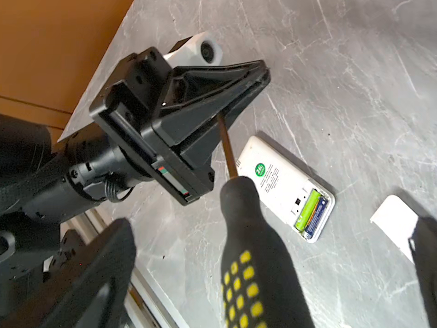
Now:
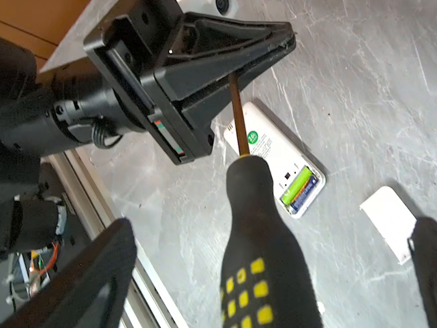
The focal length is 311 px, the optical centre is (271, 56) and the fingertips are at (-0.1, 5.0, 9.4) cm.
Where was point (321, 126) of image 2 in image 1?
[323, 147]
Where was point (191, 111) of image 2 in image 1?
[189, 152]
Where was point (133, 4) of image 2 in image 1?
[127, 70]
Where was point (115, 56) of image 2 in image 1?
[118, 117]
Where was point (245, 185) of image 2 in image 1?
[234, 201]
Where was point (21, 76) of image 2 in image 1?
[39, 149]
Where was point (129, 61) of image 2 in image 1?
[129, 118]
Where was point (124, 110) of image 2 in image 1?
[131, 163]
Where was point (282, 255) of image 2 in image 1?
[265, 246]
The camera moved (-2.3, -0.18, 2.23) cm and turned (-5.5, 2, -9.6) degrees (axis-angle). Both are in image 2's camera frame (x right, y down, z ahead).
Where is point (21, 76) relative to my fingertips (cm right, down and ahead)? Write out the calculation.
Match in image 1: (39, 149)
Lens distortion: small
Corrected for the turn = (39, 149) rotated by (5.5, -2, 9.6) degrees = (16, 79)
Shift in x = 16 - 21 = -5 px, too small to triangulate
Depth ≈ 18.3 cm
Right of the camera = (x - centre x) * depth / focal length = (21 - 271) * 18.3 / 311 = -14.7 cm
Down from the camera = (y - centre y) * depth / focal length = (76 - 56) * 18.3 / 311 = 1.2 cm
Offset = (right, down, depth) - fingertips = (-14.7, 1.2, 18.3) - (-0.1, 5.0, 9.4) = (-14.6, -3.8, 8.9) cm
Between the fingers? no
